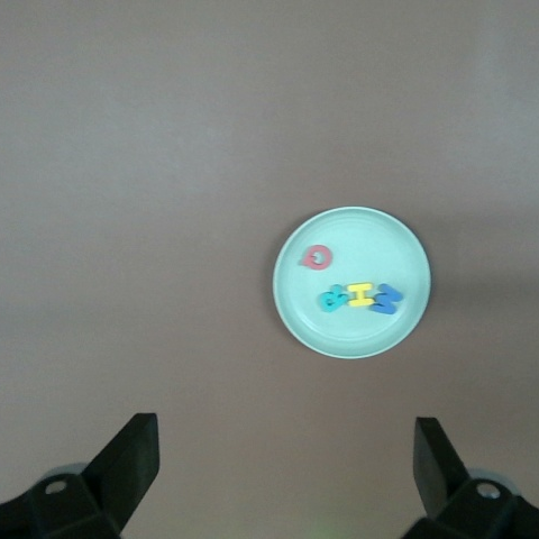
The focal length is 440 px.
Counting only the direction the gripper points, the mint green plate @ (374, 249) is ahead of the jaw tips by 41.2 cm.
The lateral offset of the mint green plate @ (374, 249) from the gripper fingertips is 8.8 cm to the right.
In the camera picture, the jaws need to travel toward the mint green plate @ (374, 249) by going up.
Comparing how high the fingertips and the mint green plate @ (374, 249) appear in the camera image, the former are lower.
